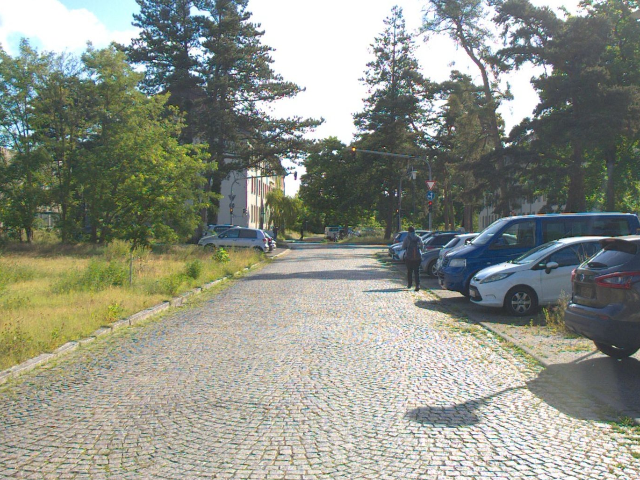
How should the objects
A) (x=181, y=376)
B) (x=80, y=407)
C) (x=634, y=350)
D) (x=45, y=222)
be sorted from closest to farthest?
1. (x=80, y=407)
2. (x=181, y=376)
3. (x=634, y=350)
4. (x=45, y=222)

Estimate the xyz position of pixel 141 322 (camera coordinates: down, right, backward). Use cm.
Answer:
(134, -304, -1305)

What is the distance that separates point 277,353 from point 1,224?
112ft

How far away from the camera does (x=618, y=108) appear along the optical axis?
4023 cm

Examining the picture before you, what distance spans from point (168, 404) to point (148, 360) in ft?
8.46

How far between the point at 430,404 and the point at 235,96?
50.9 metres

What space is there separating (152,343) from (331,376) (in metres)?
3.67

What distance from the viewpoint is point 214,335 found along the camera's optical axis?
11.2 meters

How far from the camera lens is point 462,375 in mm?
8119

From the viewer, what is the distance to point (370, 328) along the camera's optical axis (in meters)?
11.9

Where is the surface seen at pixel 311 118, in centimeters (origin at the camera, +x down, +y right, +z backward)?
(-956, -72, -6235)

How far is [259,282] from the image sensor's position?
856 inches

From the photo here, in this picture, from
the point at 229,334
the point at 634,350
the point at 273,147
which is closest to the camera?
the point at 634,350

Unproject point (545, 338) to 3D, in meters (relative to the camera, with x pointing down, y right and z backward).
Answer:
(1.45, 3.48, -11.49)

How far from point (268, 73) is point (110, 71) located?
23.0 metres

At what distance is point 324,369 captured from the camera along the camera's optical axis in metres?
8.23

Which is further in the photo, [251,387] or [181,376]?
[181,376]

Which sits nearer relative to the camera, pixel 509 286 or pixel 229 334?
pixel 229 334

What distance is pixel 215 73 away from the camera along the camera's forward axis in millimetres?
60767

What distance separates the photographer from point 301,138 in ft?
207

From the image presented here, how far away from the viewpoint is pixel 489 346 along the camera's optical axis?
10792 mm

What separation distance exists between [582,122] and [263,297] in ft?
90.1

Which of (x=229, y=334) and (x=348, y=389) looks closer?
(x=348, y=389)
